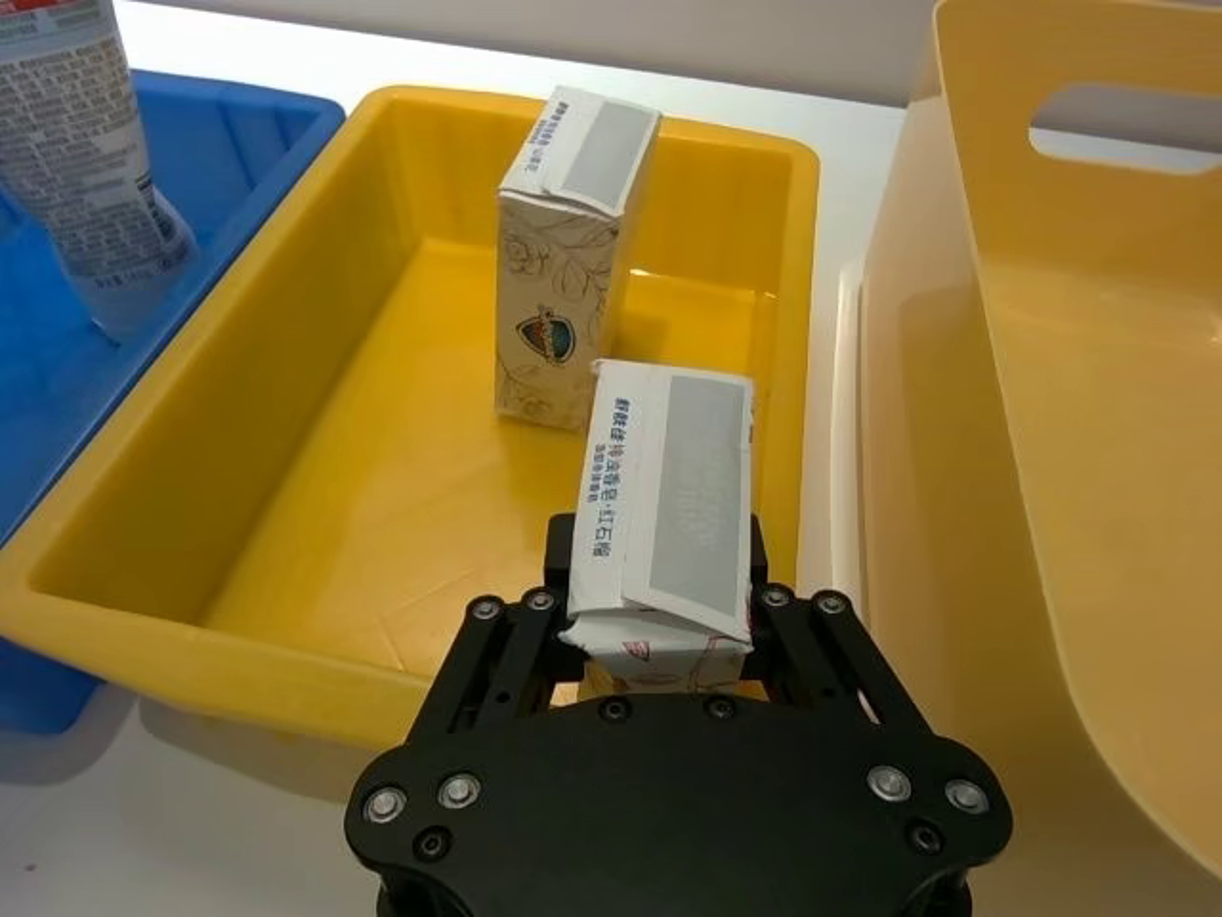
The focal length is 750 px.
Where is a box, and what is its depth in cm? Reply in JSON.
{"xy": [569, 186], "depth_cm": 19.6}
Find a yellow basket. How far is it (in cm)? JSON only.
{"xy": [273, 535], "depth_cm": 24.3}
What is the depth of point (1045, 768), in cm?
11.5
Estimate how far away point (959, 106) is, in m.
0.270
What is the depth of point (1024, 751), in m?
0.122
